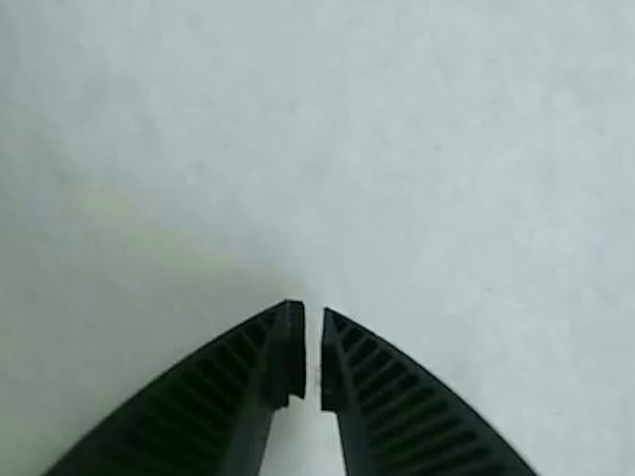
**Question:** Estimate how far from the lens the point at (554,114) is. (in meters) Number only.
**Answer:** 0.153

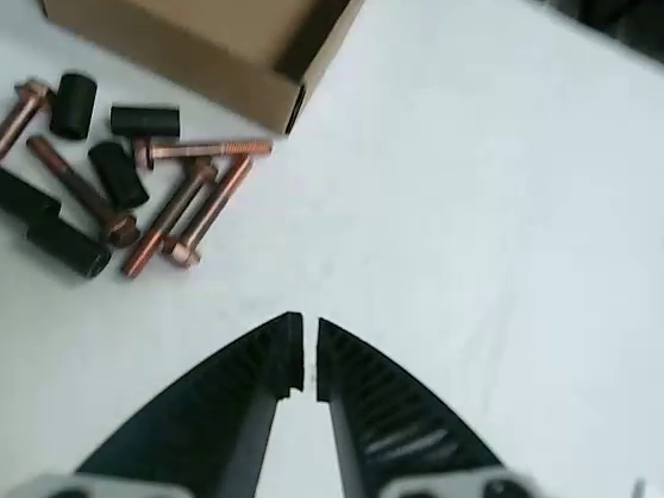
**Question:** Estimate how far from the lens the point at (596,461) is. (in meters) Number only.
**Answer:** 0.280

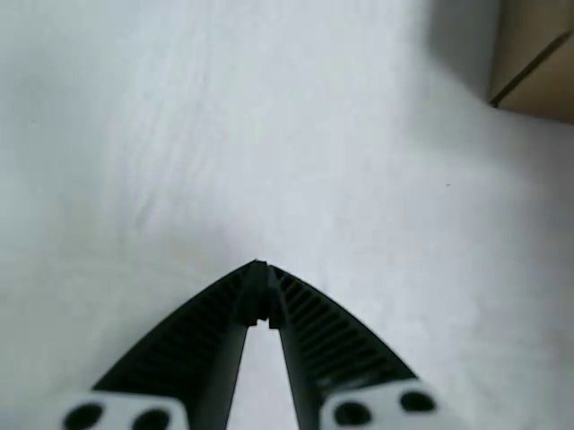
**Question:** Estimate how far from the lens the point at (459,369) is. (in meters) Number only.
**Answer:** 0.147

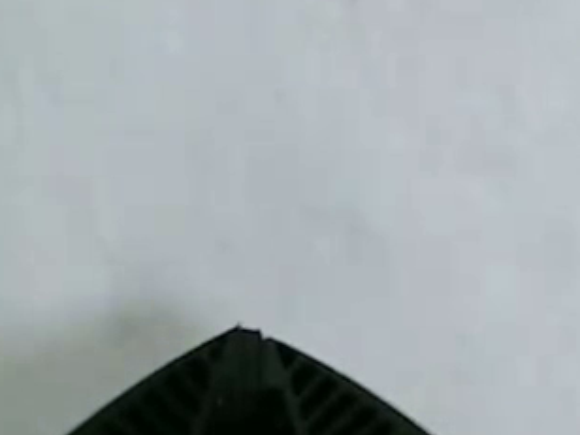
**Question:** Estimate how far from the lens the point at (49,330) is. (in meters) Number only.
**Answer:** 0.149

